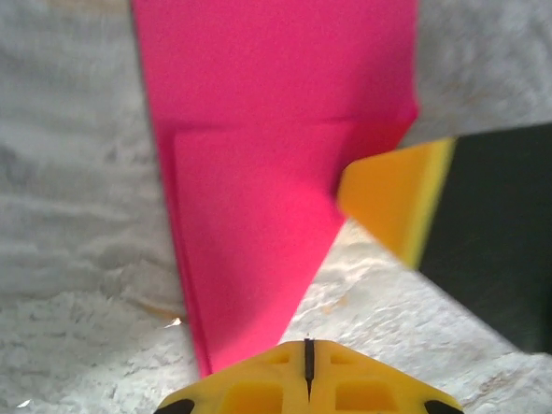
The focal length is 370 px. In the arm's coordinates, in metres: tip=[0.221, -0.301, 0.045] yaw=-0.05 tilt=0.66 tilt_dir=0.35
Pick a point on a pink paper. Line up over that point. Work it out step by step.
Pink paper: at (271, 93)
Spot straight below the gripper: (253, 318)
Gap right in the image ≈ 0.008 m
Gap up in the image ≈ 0.068 m
Image right, in the arm's axes = (cos(yaw), sin(yaw)) = (cos(-0.05), sin(-0.05)) = (0.999, -0.050)
Image up, in the arm's axes = (-sin(yaw), cos(yaw)) = (0.050, 0.999)
Move = gap right * image right + gap up * image up = 0.008 * (0.999, -0.050) + 0.068 * (0.050, 0.999) = (0.011, 0.068) m
New position = tip + move = (0.221, -0.301) + (0.011, 0.068) = (0.232, -0.233) m
Distance to move = sqrt(0.011^2 + 0.068^2) = 0.069 m
Already lined up (within 0.02 m)? 0.069 >= 0.02, so no
